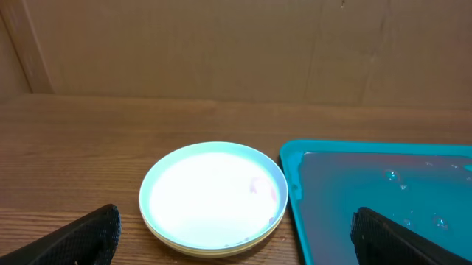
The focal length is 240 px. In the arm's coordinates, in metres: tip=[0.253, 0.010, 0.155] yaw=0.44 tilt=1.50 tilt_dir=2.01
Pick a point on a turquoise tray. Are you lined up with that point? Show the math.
Turquoise tray: pixel (403, 179)
Going straight down, the gripper lands: below the image
Offset right in the image ~ 0.263 m
Offset up in the image ~ 0.216 m
Image right, in the arm's axes = (cos(yaw), sin(yaw)) = (cos(0.44), sin(0.44)) = (0.905, 0.426)
Image up, in the arm's axes = (-sin(yaw), cos(yaw)) = (-0.426, 0.905)
Move = offset right * image right + offset up * image up = 0.263 * (0.905, 0.426) + 0.216 * (-0.426, 0.905) = (0.146, 0.308) m
Goal = tip + move = (0.253, 0.010) + (0.146, 0.308) = (0.399, 0.318) m
Distance to move = sqrt(0.146**2 + 0.308**2) = 0.341 m
Lined up (within 0.02 m)? 0.341 >= 0.02, so no
